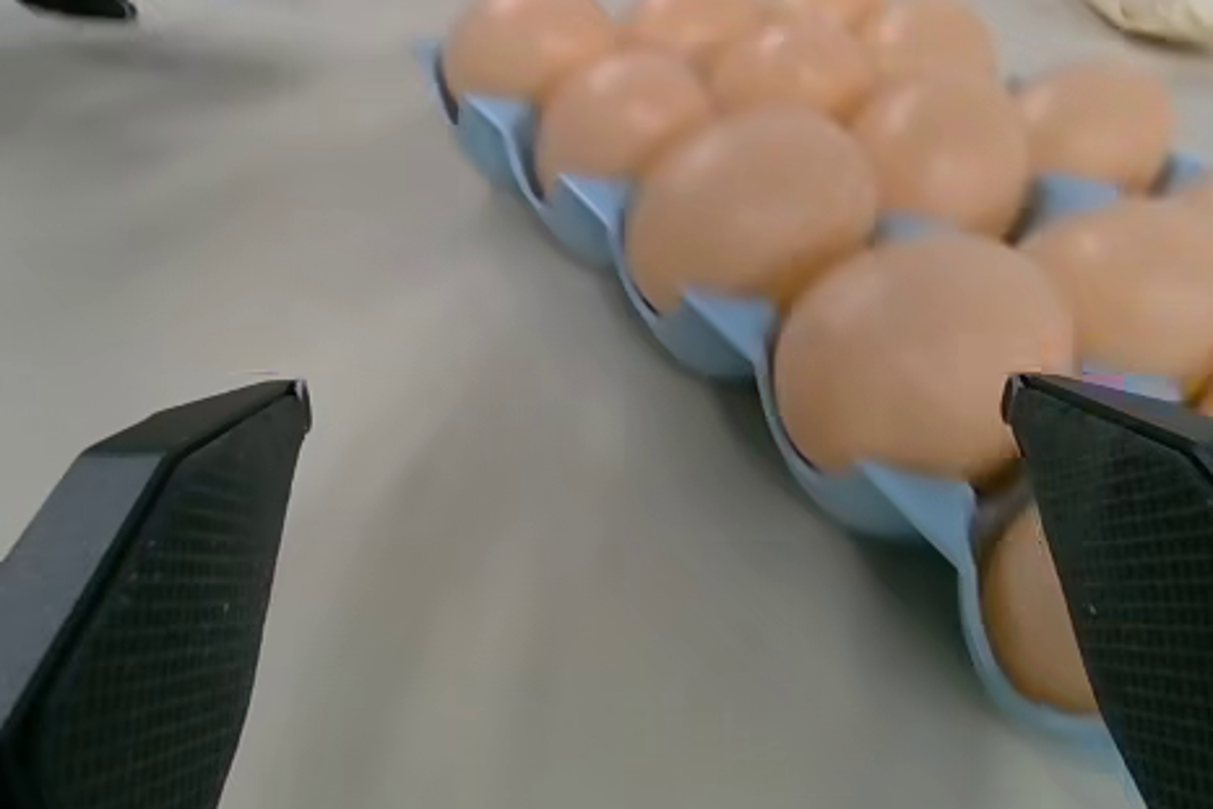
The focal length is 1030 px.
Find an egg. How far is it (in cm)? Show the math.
Pixel: (899, 352)
Edges: (777, 343), (1073, 365)
Size in the image = √((1073 - 777)² + (365 - 343)²) = 297 px
True size ≈ 4.9 cm
Depth = focal length × true size / size in the image = 1030 × 4.9 / 297 = 17.0 cm
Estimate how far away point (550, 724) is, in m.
0.150
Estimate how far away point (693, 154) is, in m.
0.202
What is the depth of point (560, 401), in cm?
21.0
